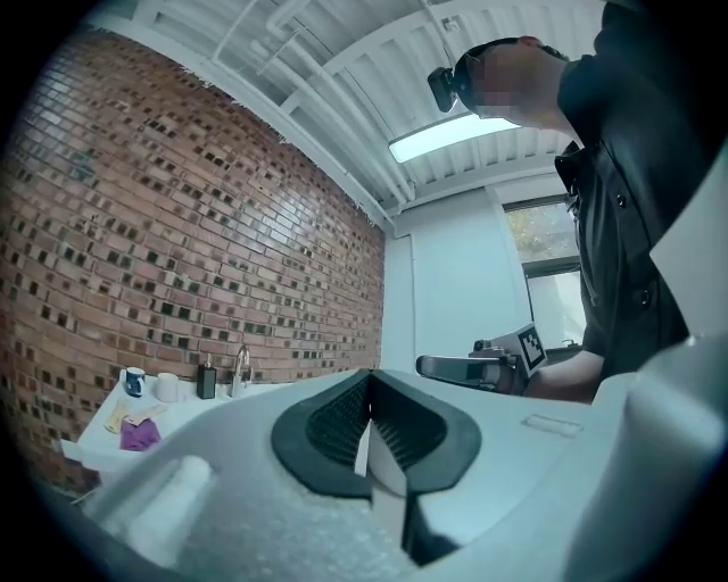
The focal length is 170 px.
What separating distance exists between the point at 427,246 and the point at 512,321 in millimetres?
1091

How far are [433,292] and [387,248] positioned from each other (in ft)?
2.703

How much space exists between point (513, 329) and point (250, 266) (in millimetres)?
1831

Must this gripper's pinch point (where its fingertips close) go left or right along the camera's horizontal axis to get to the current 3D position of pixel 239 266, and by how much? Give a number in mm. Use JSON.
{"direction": "left", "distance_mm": 648}

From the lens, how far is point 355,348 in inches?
54.74

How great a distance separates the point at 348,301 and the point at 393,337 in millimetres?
631

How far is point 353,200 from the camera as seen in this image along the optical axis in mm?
1645

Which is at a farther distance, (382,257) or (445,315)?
(382,257)

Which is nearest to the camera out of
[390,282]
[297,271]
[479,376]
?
[479,376]

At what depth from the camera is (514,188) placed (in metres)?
1.362

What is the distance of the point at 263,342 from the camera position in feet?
2.602

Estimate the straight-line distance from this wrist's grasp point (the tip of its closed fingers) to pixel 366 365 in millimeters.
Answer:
1544

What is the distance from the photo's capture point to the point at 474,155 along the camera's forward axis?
1355mm

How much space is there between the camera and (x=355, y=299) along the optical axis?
147.9cm

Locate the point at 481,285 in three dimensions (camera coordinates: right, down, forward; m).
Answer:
(0.992, 0.004, 1.331)

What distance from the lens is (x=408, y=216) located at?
6.666ft

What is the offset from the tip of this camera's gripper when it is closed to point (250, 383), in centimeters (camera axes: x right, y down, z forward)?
(-58.9, 43.7, 57.9)

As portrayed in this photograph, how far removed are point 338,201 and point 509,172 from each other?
179.3cm

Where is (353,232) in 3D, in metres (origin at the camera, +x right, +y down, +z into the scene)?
(-0.134, -0.501, 1.570)

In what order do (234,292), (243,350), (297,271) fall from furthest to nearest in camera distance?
(297,271), (234,292), (243,350)

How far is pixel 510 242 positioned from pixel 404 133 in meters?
1.415

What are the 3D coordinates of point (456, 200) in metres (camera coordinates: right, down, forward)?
(1.009, -0.963, 1.700)

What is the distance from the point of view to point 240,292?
0.733m

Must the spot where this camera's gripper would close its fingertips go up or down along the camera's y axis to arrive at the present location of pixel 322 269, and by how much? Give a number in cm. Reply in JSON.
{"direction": "up", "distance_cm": 16.5}

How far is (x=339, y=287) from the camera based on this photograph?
133.4 centimetres

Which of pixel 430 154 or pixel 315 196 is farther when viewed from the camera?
pixel 430 154

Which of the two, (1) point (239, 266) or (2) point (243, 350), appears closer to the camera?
(2) point (243, 350)
